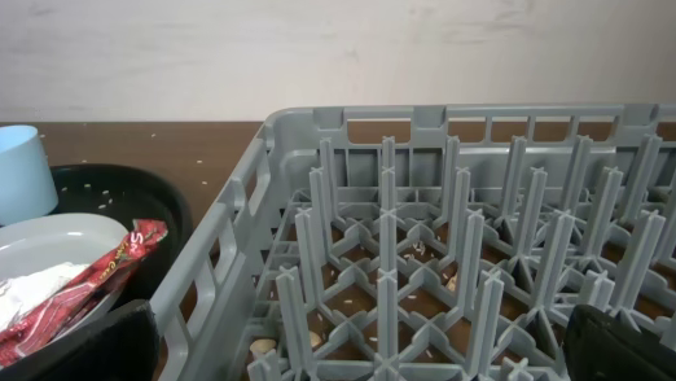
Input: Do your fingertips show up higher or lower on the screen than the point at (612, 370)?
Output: higher
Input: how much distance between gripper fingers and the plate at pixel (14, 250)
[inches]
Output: roughly 16.7 inches
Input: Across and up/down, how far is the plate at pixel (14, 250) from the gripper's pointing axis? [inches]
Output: left: 12.3 inches, then down: 6.0 inches
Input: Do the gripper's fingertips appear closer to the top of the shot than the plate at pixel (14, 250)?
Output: no
